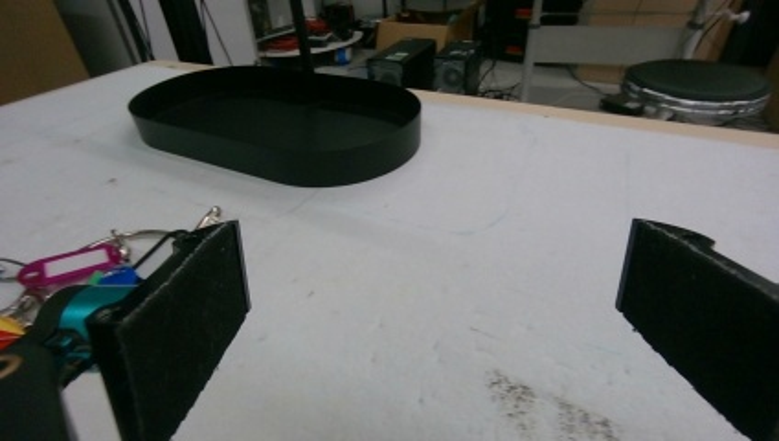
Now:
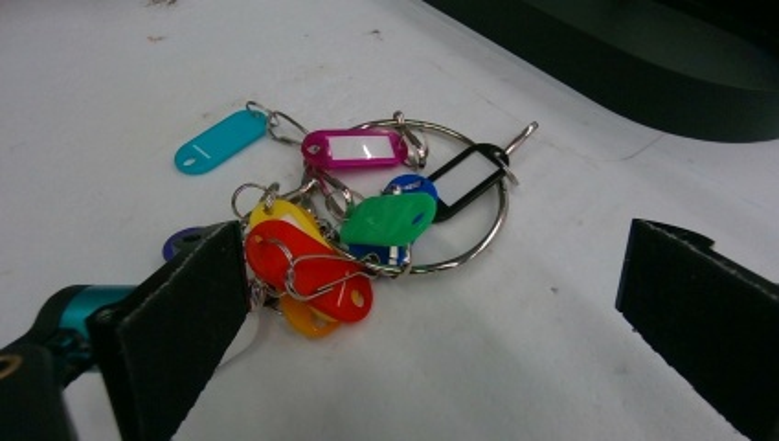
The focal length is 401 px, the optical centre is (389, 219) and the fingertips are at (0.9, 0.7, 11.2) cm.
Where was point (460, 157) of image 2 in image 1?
[158, 245]
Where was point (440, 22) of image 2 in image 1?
[168, 161]
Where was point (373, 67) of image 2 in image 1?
[106, 205]
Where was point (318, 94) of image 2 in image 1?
[51, 237]
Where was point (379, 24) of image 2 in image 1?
[116, 174]
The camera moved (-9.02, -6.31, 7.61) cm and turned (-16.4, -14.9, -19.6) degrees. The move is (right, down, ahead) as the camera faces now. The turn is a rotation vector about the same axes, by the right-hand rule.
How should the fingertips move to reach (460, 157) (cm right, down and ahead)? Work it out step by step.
Match in image 1: (158, 245)
Lens distortion: small
Corrected for the turn = (158, 245) rotated by (16.4, 14.9, 19.6) degrees = (296, 75)
Shift in x = 296 - 460 = -164 px
Pixels from centre = 296 - 389 = -93 px
Depth = (focal length * move right - pixels from centre * move ahead) / shift = (401 * (-9.02) - (-93) * 7.61) / (-164) = (-3617.02 - (-707.73)) / (-164) = -2909.29 / (-164) = 17.7 cm
Right of the camera = (x - centre x) * depth / focal length = (460 - 389) * 17.7 / 401 = 3.1 cm
Down from the camera = (y - centre y) * depth / focal length = (157 - 219) * 17.7 / 401 = -2.7 cm
Offset = (right, down, depth) - fingertips = (3.1, -2.7, 17.7) - (0.9, 0.7, 11.2) = (2.2, -3.4, 6.5) cm
Between the fingers? no
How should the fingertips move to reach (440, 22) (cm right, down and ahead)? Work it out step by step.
Match in image 1: (168, 161)
Lens distortion: small
Corrected for the turn = (168, 161) rotated by (16.4, 14.9, 19.6) degrees = (323, -8)
Shift in x = 323 - 440 = -117 px
Pixels from centre = 323 - 389 = -66 px
Depth = (focal length * move right - pixels from centre * move ahead) / shift = (401 * (-9.02) - (-66) * 7.61) / (-117) = (-3617.02 - (-502.26)) / (-117) = -3114.76 / (-117) = 26.6 cm
Right of the camera = (x - centre x) * depth / focal length = (440 - 389) * 26.6 / 401 = 3.4 cm
Down from the camera = (y - centre y) * depth / focal length = (22 - 219) * 26.6 / 401 = -13.1 cm
Offset = (right, down, depth) - fingertips = (3.4, -13.1, 26.6) - (0.9, 0.7, 11.2) = (2.5, -13.8, 15.4) cm
Between the fingers? no
